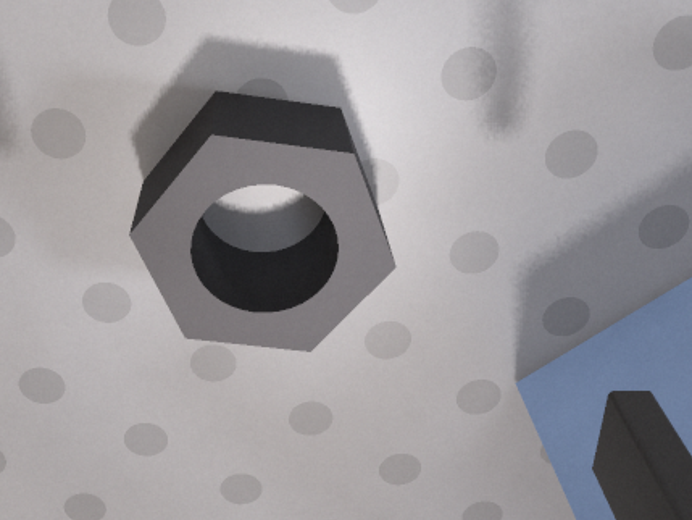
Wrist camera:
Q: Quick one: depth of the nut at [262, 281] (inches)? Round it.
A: 6in
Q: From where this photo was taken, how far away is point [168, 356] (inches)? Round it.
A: 7in
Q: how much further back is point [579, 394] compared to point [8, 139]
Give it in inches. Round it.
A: 1in
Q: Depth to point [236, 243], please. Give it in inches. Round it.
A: 6in
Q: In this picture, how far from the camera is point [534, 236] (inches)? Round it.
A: 6in
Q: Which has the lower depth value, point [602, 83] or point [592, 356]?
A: point [602, 83]
